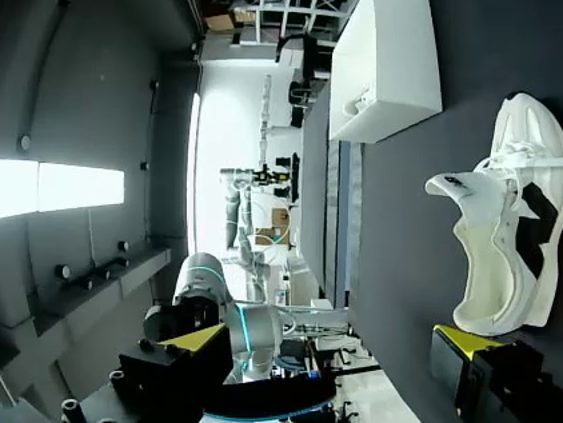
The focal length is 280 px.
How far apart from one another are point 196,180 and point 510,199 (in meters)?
5.072

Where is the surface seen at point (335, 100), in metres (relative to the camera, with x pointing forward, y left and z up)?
(0.799, -0.154, 0.341)

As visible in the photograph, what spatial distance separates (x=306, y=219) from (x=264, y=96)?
2.519 meters

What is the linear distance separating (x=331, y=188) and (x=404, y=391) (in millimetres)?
1052

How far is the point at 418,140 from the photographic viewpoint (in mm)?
546

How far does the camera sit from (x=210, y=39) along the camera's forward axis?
179.81 inches

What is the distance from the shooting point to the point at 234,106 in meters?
4.740

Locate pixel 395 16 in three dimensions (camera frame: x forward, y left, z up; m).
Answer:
(0.426, -0.204, 0.396)

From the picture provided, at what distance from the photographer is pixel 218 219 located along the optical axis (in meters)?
4.980

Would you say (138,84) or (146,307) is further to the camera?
(146,307)

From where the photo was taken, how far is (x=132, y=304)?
13.106 feet

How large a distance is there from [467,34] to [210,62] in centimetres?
525.8

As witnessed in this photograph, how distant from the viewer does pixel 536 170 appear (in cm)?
19.1

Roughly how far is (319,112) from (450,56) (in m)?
1.472

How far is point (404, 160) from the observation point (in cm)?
61.5

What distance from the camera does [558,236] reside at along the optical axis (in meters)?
0.191

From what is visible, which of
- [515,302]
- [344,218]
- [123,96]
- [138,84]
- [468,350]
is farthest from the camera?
[138,84]

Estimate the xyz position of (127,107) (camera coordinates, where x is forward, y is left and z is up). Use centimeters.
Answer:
(369.5, 246.5, 161.5)

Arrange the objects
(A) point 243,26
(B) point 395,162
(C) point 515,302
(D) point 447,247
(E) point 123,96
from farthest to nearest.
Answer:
1. (A) point 243,26
2. (E) point 123,96
3. (B) point 395,162
4. (D) point 447,247
5. (C) point 515,302

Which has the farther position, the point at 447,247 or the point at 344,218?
the point at 344,218

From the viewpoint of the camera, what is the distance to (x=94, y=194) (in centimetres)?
188.5

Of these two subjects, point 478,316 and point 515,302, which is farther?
point 478,316

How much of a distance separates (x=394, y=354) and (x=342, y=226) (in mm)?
687
